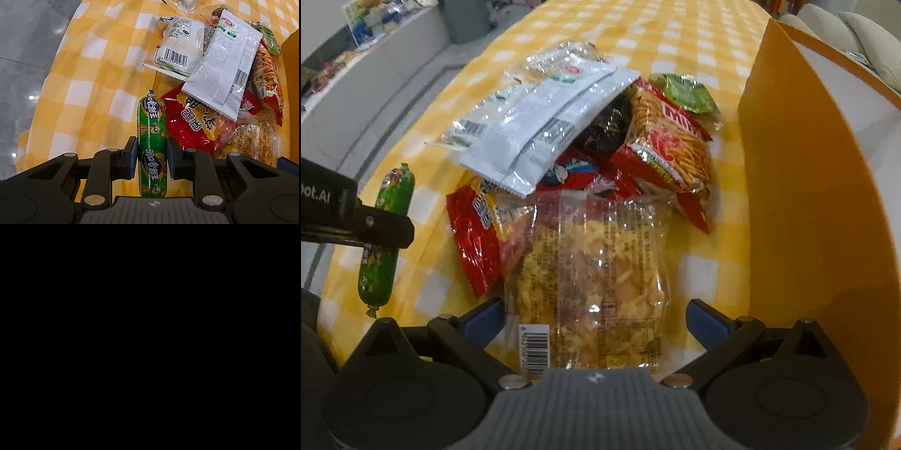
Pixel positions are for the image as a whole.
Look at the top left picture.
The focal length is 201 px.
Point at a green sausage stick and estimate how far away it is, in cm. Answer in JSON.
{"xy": [151, 127], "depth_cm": 14.0}
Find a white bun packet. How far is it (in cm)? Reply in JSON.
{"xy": [177, 43], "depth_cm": 20.7}
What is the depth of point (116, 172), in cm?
9.7
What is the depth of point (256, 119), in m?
0.21
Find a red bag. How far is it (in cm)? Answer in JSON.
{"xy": [196, 121], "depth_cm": 20.2}
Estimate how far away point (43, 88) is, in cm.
19.4
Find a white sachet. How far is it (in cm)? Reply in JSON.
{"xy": [228, 65], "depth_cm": 20.0}
